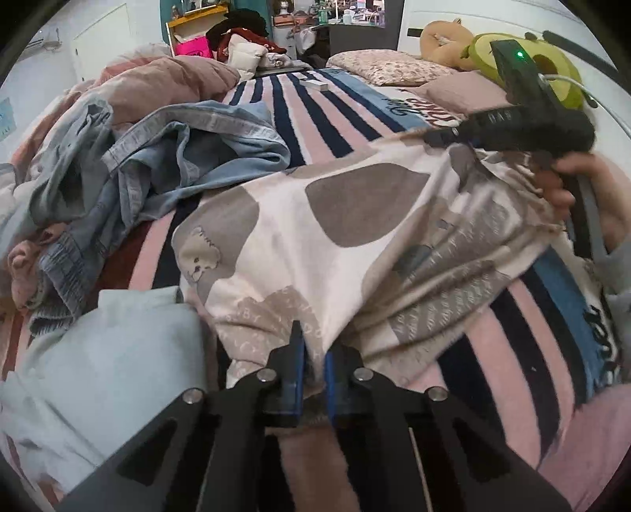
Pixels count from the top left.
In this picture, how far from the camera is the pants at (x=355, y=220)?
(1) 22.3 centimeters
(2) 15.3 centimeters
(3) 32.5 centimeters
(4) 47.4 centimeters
2

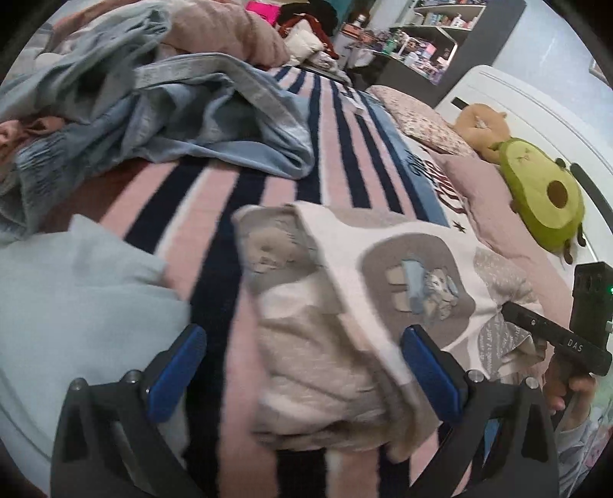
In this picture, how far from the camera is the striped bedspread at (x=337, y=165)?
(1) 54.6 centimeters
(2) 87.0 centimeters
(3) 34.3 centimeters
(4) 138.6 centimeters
3

